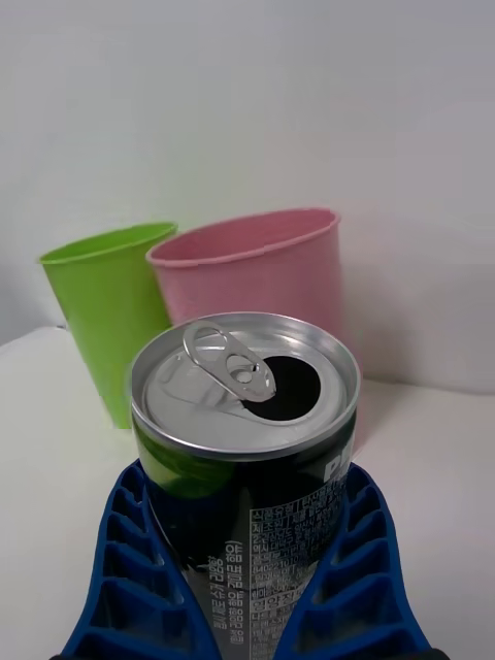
Given point (40, 185) and point (437, 549), return the one farther from the camera.
Answer: Point (40, 185).
Looking at this photo, what's the depth of point (479, 433) in cm? Round it.
Answer: 38 cm.
At what distance from the camera does point (419, 108) appear in cm? Round it.
Answer: 35 cm.
Can you tell how far point (402, 25) is from the camera in cm? Round it.
Answer: 33 cm.
Measure point (479, 433) to point (402, 25), straight line. Use cm. Round it.
Answer: 37 cm.
Tell me how far it is between point (157, 308) and point (419, 108). Use cm. Round it.
Answer: 32 cm.
